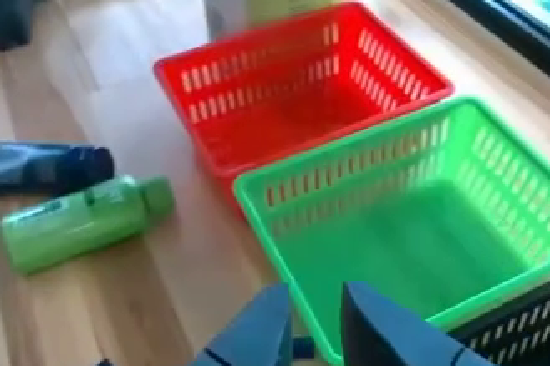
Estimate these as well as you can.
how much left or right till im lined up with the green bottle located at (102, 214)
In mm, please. Left: 106 millimeters
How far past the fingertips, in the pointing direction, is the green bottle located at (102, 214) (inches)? 7.5 inches
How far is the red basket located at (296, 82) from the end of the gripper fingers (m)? 0.302 meters
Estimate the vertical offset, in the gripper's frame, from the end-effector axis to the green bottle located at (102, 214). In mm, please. Down: 55 millimeters
